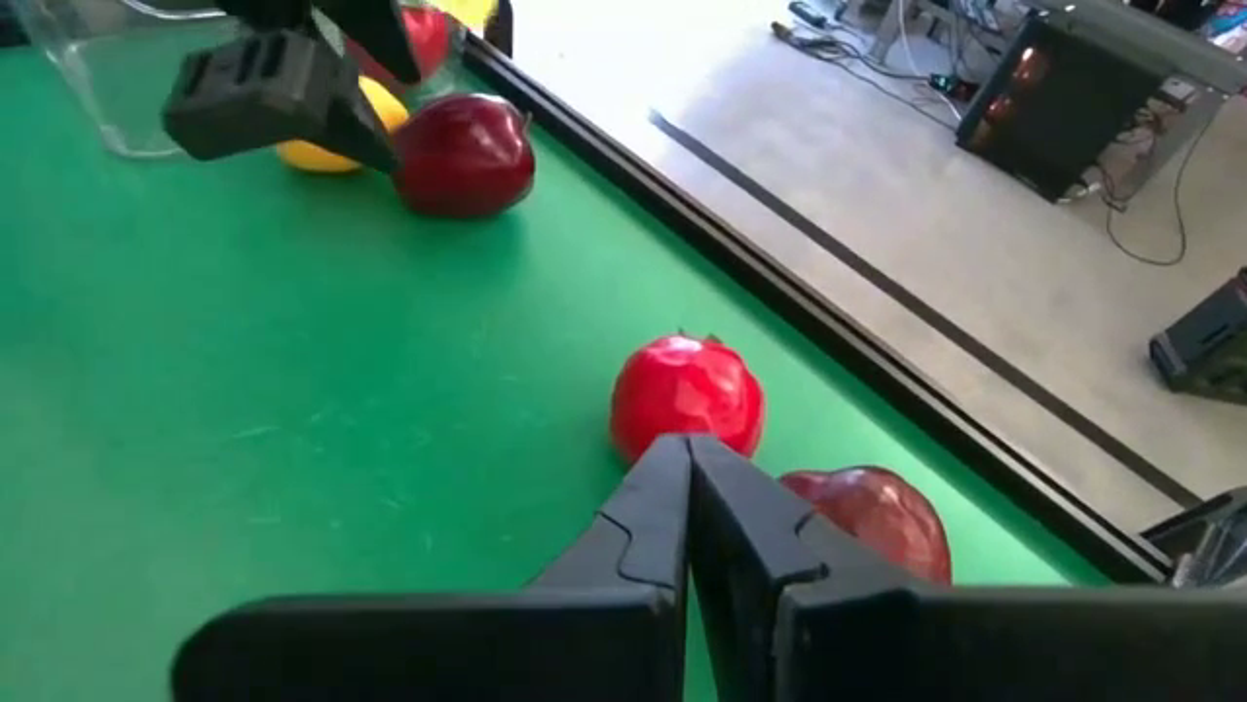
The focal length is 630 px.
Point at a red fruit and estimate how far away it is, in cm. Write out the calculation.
Position in the image: (686, 383)
Edge pixels: (612, 403), (759, 391)
Size in the image = √((759 - 612)² + (403 - 391)²) = 147 px
Physical size ≈ 6.6 cm
Depth = focal length · physical size / size in the image = 630 · 6.6 / 147 = 28.3 cm
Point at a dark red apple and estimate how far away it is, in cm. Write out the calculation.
Position in the image: (464, 172)
Edge pixels: (463, 94), (463, 217)
Size in the image = 217 - 94 = 123 px
Physical size ≈ 6.8 cm
Depth = focal length · physical size / size in the image = 630 · 6.8 / 123 = 34.8 cm
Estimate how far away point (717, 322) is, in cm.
38.3
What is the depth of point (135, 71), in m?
0.414
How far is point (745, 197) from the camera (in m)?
2.028
